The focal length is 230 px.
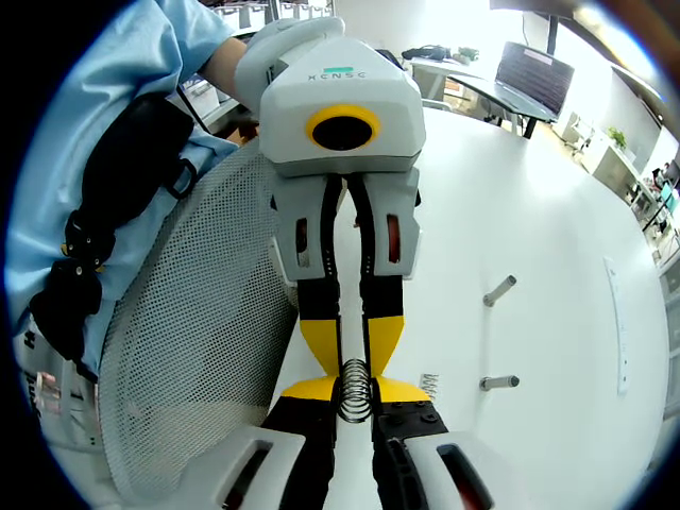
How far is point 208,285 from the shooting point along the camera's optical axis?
0.672 ft

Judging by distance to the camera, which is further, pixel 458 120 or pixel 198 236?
pixel 458 120

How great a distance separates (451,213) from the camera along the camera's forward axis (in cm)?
31.1

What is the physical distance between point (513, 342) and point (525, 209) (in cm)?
25.6

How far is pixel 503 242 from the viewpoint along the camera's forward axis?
0.280 m

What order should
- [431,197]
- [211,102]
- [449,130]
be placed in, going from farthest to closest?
1. [211,102]
2. [449,130]
3. [431,197]

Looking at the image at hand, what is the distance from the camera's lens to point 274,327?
10.96 inches

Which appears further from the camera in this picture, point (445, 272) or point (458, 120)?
point (458, 120)

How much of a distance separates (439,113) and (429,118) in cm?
7.4

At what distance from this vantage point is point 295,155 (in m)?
0.089

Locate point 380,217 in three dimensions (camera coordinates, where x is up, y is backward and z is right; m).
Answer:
(0.028, -0.118, 0.017)

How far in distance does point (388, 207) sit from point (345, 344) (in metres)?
0.161

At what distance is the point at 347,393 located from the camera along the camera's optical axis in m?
0.099

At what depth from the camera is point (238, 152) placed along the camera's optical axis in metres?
0.201

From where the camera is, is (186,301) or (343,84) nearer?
(343,84)

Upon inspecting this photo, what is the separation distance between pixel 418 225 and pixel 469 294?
177mm

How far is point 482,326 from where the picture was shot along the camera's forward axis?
22.6cm

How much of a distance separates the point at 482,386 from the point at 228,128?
1.886 metres

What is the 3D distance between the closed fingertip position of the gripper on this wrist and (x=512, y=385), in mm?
148

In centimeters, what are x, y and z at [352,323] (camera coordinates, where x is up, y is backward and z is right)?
(-5.9, -24.0, 0.3)

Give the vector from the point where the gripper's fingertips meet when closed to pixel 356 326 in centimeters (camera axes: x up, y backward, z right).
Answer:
(0.0, -11.3, 0.3)

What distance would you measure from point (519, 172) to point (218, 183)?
0.565 metres

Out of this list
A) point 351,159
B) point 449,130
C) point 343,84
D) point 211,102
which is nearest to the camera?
point 343,84

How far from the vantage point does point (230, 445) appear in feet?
0.142

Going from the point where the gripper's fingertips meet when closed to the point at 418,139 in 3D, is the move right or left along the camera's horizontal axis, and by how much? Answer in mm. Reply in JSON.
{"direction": "right", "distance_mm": 24}

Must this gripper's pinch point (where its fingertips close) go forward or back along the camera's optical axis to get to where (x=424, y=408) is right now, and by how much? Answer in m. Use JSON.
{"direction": "back", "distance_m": 0.051}

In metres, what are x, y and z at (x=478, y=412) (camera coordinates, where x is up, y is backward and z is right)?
(-0.154, -0.178, 0.139)
